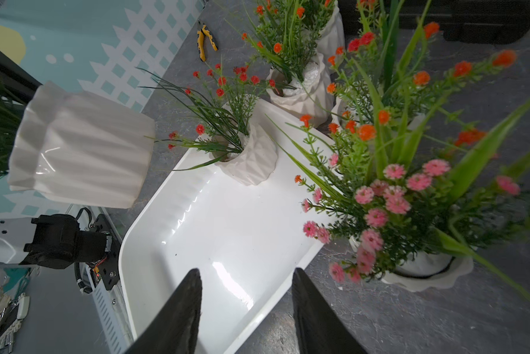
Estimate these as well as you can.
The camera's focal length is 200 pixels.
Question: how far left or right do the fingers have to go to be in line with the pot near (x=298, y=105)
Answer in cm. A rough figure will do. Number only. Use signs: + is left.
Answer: -7

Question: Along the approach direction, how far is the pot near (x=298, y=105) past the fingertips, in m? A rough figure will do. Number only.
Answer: 0.22

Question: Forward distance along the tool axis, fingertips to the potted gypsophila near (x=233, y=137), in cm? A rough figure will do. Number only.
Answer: 21

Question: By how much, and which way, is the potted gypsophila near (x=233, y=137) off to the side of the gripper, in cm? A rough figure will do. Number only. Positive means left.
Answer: 2

